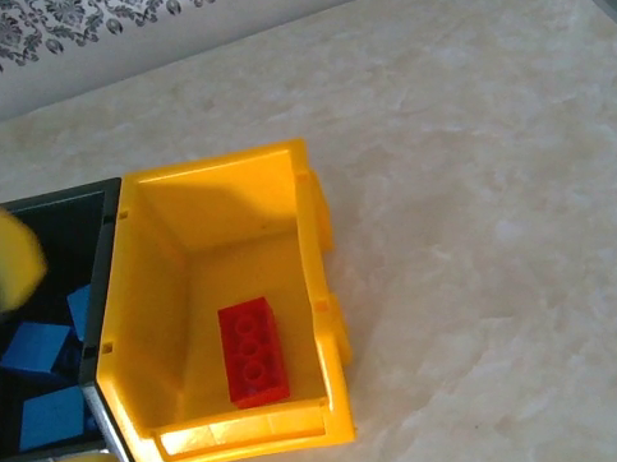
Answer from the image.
Cutting the photo along a vertical line between the red lego at pixel (252, 351) and the blue brick at pixel (54, 415), which half, right or left, would the red lego at pixel (252, 351) end up in? Answer in JSON.
=> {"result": "right"}
Would a coin placed midway between the red lego at pixel (252, 351) and the blue brick at pixel (54, 415) be on the left of the blue brick at pixel (54, 415) in the photo? Answer in JSON.
=> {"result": "no"}
